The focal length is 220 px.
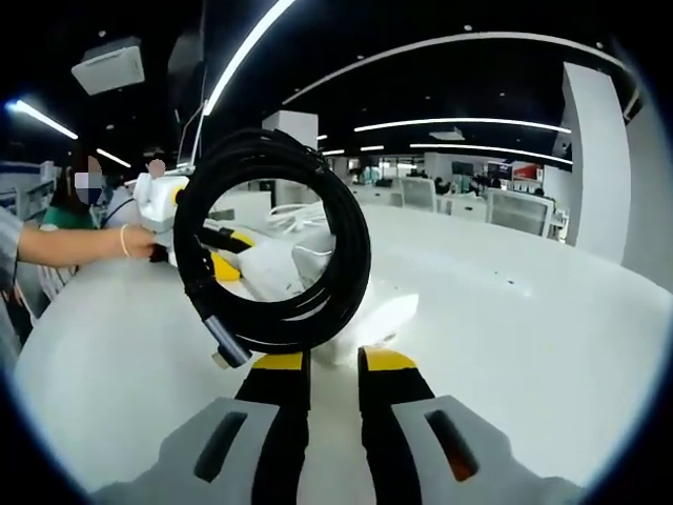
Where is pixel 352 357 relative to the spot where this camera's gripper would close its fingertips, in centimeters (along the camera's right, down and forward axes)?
(0.1, 1.5, 1.0)

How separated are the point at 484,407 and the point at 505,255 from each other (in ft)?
1.187

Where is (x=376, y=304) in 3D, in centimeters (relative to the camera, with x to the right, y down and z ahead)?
(2.9, 3.6, 14.8)

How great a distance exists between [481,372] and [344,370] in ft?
0.317

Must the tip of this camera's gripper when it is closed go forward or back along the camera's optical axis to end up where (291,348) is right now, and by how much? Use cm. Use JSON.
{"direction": "back", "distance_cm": 3.9}

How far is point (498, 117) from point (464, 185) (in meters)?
1.683

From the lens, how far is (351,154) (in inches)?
197.13

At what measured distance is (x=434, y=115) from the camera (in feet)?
11.594

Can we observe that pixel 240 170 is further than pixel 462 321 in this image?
No

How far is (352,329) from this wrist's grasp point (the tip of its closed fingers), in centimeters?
0.9

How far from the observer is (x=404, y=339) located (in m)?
0.156

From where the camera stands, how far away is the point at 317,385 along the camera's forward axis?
0.116 meters

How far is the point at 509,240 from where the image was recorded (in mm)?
450

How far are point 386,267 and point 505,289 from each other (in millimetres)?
165

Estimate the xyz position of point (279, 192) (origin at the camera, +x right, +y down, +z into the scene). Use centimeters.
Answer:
(-111.7, -121.1, 425.4)

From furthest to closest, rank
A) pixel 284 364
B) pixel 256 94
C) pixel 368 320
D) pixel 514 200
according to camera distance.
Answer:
1. pixel 256 94
2. pixel 514 200
3. pixel 368 320
4. pixel 284 364

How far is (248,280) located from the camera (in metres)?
0.227

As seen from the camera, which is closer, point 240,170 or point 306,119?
point 240,170

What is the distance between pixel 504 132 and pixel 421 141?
6.602ft

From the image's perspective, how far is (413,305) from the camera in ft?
0.602

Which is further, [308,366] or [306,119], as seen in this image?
[306,119]

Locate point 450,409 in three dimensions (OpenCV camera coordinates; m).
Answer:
(0.039, 0.053, 0.053)

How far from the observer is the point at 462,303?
0.199 m

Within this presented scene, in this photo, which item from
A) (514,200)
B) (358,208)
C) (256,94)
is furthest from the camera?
(256,94)

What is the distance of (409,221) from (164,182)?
59.6 cm

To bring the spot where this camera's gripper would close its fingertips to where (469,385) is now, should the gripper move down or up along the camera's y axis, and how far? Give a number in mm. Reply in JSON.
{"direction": "down", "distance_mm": 31}

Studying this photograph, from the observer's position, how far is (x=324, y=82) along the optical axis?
2.990 metres
